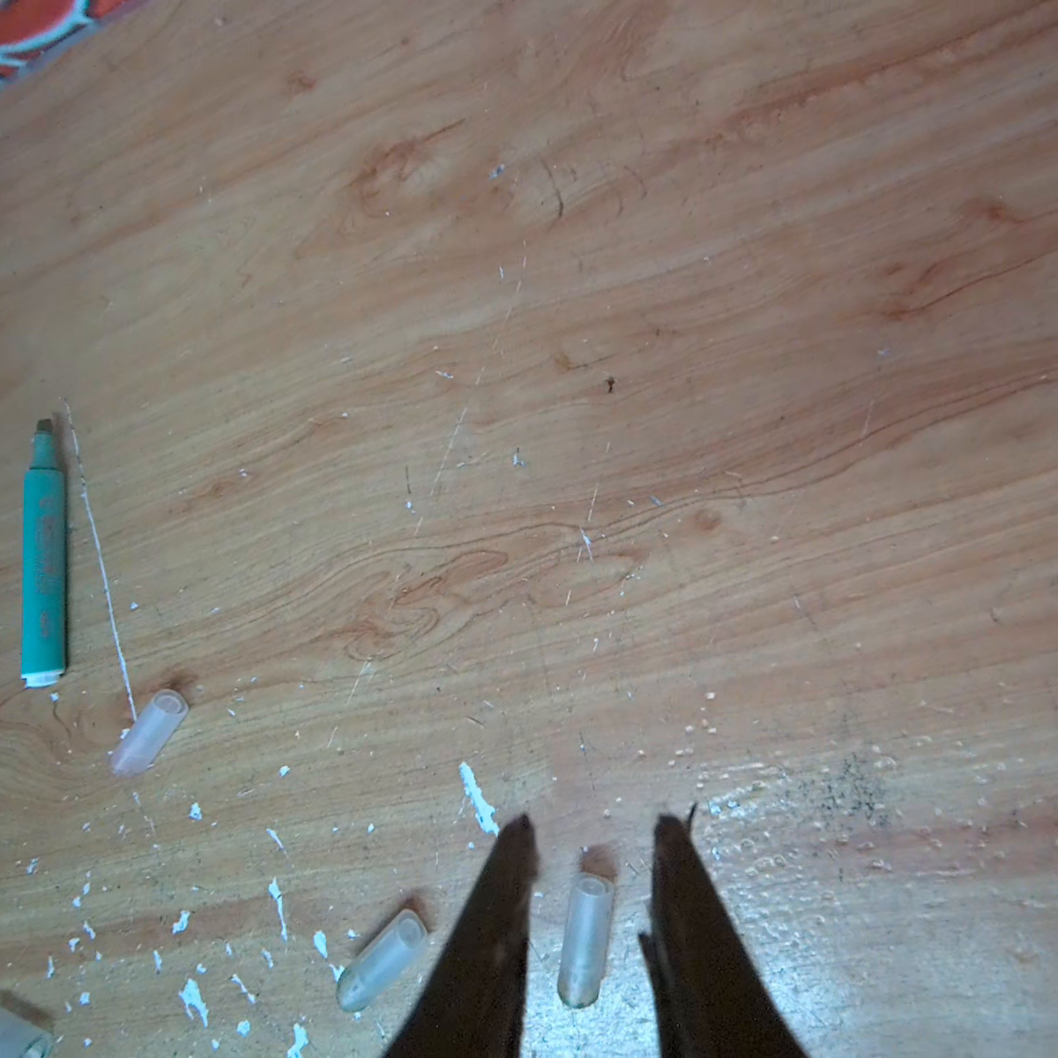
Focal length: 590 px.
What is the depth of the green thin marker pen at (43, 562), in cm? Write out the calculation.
Real size ≈ 12.6 cm
Edges: (43, 419), (43, 686)
Apparent size = 686 - 419 = 267 px
Distance = focal length · real size / apparent size = 590 · 12.6 / 267 = 27.8 cm
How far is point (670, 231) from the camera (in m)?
0.23
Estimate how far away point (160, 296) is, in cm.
30.1
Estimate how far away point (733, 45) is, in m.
0.24
